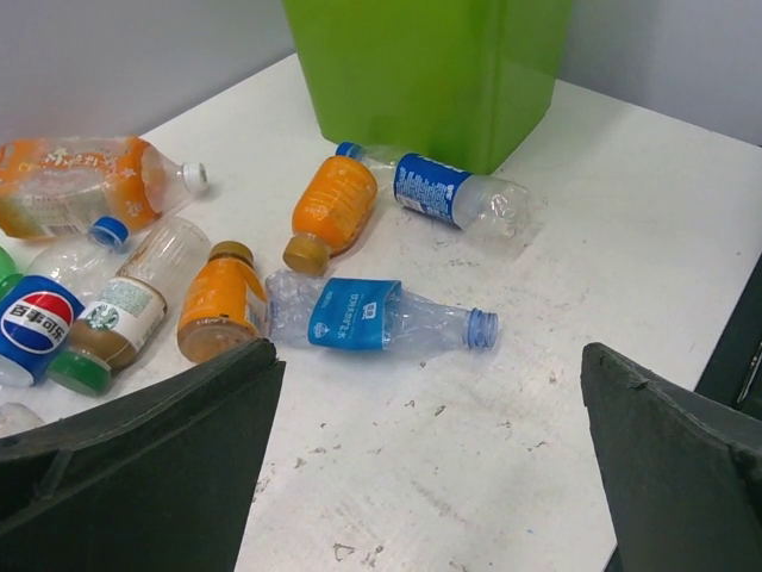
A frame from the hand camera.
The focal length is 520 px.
### Picture-wise, does getting the blue label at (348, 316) to the orange bottle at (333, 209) require moving it down or up?
up

### Does the bin at (431, 70) lie more than 20 centimeters away from the gripper's fingertips in a direct line? Write 1 for yes and 0 for no.
1

### is the orange bottle to the right of the robot's gripper? Write 1 for yes and 0 for no.
0

### Is moving left what the blue label must do to come in line with the stationary gripper? Write 1 for yes and 0 for no.
0

